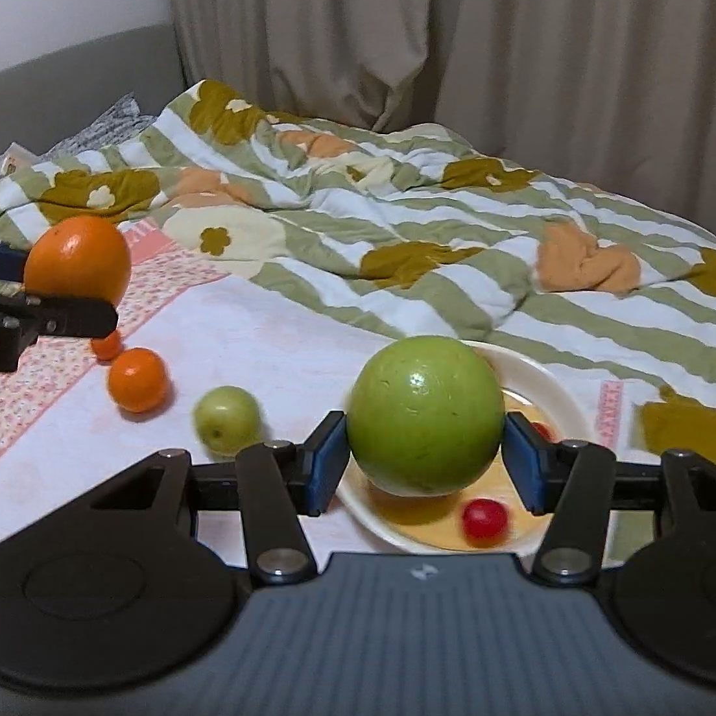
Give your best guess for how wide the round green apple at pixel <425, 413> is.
4 centimeters
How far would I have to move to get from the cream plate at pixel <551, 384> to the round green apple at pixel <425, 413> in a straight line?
29 centimeters
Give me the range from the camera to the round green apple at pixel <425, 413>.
12 centimeters
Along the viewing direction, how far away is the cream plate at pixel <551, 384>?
39 centimeters
